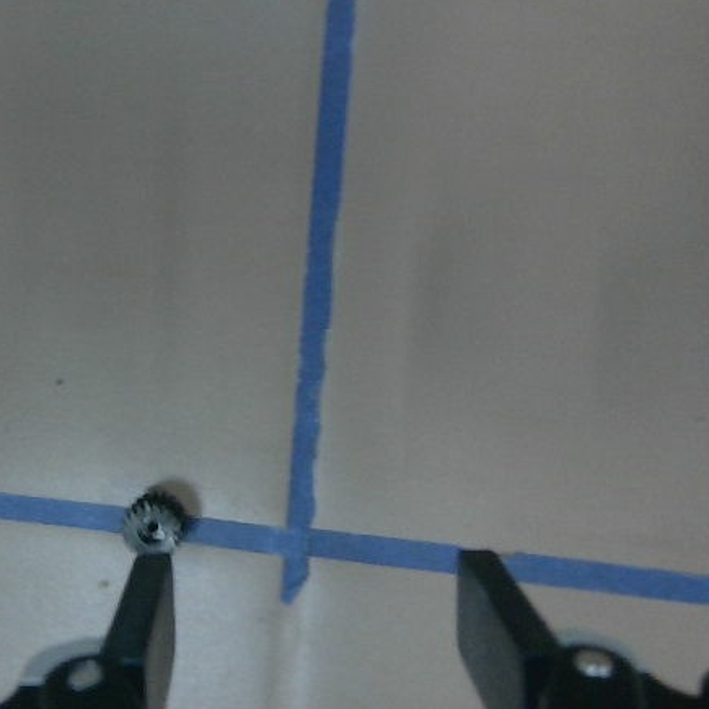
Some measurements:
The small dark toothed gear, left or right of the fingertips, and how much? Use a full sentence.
The lateral shift required before the jaws line up with the small dark toothed gear is 4.9cm left.
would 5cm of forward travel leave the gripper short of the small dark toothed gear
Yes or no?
yes
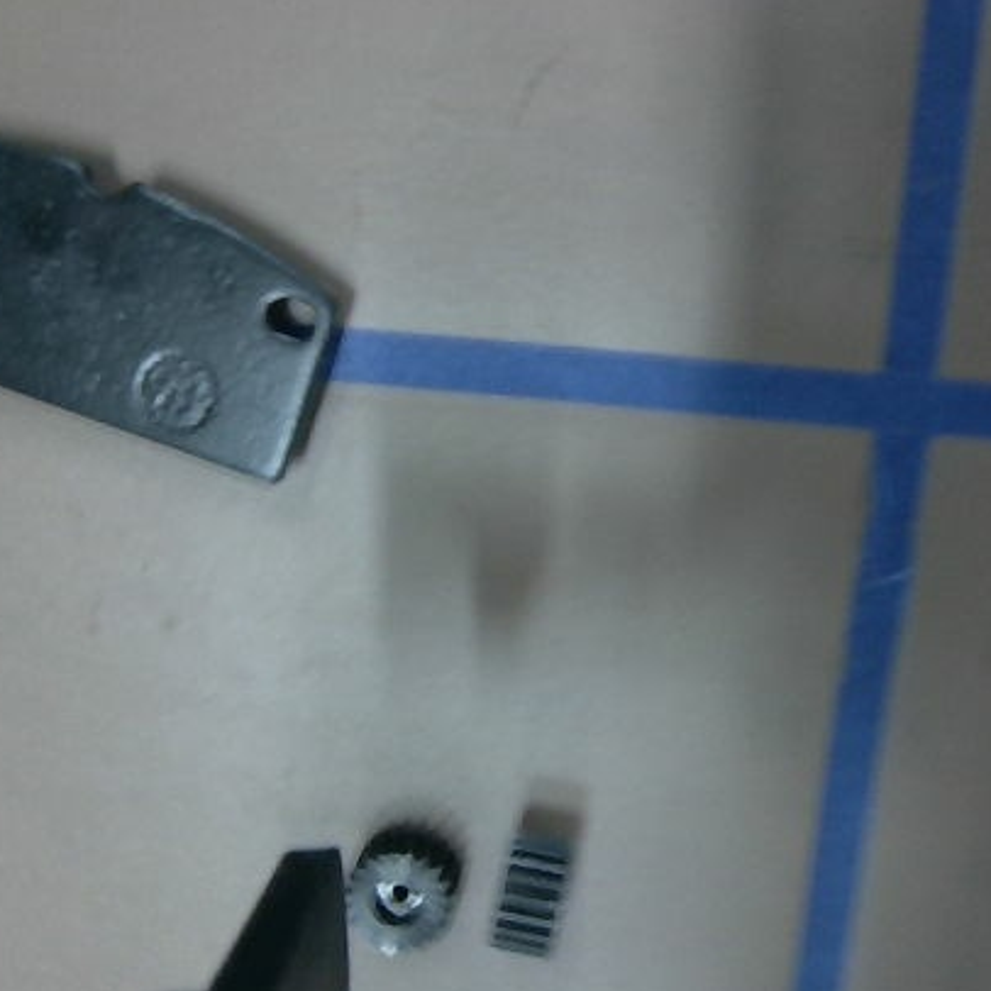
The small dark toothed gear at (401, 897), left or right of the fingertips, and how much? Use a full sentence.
The lateral shift required before the jaws line up with the small dark toothed gear at (401, 897) is 5.0cm left.
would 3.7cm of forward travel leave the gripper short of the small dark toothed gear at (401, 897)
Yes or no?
yes
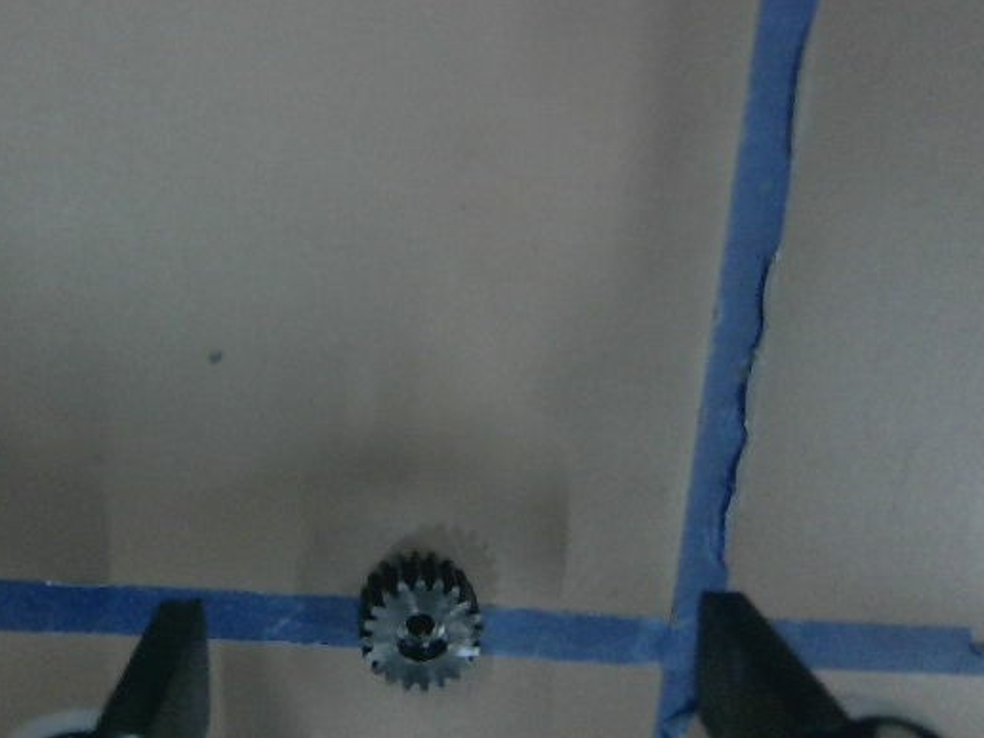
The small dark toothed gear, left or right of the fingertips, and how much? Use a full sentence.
The lateral shift required before the jaws line up with the small dark toothed gear is 0.4cm left.
